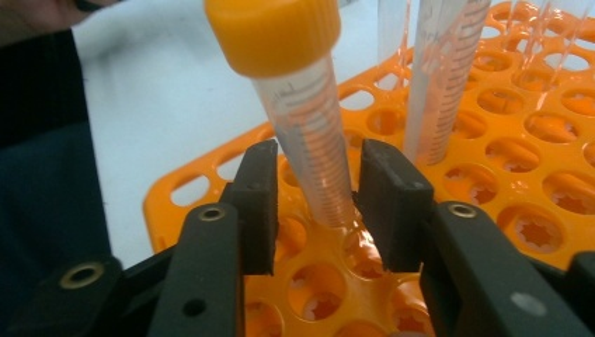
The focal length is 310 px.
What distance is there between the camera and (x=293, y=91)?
0.204ft

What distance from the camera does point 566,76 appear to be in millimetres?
137

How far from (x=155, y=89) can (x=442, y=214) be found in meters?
0.289

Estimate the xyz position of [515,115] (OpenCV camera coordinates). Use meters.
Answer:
(0.092, -0.022, 0.127)

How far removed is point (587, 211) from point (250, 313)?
0.116 m

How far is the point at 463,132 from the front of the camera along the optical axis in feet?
0.431

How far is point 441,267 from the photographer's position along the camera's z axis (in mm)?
68

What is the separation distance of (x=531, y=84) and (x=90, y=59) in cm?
42.1

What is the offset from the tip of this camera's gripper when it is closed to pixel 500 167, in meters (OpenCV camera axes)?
(0.069, -0.007, 0.004)

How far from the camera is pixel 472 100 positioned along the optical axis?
0.137 m

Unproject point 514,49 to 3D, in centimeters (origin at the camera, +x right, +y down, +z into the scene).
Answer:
(11.3, -6.2, 15.8)

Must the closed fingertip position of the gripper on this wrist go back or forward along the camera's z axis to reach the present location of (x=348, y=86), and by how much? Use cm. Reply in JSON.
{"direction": "forward", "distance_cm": 4.7}

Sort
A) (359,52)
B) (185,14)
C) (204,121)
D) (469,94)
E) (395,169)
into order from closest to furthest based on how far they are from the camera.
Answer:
(395,169) < (469,94) < (204,121) < (359,52) < (185,14)

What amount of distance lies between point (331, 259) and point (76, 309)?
72mm

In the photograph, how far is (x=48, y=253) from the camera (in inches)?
10.38

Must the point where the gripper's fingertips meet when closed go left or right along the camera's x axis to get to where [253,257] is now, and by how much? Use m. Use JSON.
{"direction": "left", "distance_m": 0.020}

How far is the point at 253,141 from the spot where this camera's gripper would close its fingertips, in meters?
0.048

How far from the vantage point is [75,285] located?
0.174 ft

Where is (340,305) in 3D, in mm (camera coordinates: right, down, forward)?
(14, 43, 96)

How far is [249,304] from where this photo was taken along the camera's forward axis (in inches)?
3.93

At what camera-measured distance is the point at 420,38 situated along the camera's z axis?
0.276 ft

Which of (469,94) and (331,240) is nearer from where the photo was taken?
(331,240)

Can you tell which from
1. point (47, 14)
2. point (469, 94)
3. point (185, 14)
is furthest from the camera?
point (185, 14)

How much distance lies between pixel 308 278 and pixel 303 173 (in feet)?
0.140

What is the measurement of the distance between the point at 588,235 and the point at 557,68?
8.8 centimetres

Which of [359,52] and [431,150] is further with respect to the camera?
[359,52]
